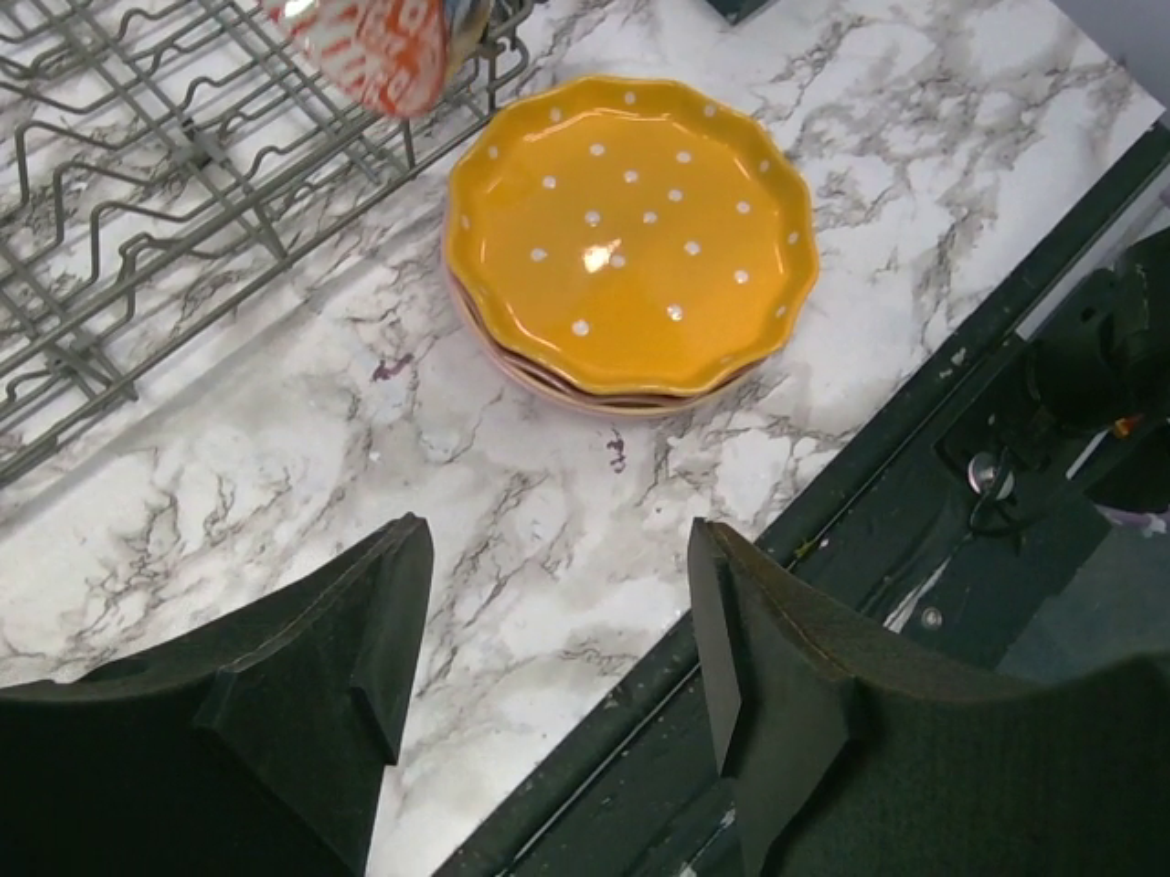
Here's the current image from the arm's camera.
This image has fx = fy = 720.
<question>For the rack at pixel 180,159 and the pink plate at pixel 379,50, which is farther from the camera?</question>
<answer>The rack</answer>
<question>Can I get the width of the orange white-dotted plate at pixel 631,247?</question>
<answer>Approximately 19 centimetres</answer>
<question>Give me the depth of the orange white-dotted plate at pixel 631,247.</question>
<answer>Approximately 38 centimetres</answer>
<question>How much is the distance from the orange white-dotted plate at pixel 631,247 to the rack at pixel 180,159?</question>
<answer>Approximately 26 centimetres</answer>
